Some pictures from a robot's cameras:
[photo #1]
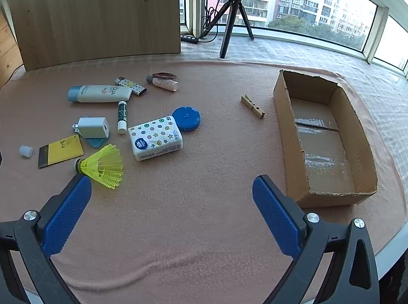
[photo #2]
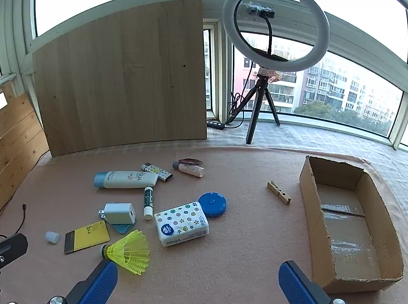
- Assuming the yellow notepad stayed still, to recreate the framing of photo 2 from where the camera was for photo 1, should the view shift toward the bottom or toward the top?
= toward the top
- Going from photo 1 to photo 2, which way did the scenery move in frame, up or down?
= down
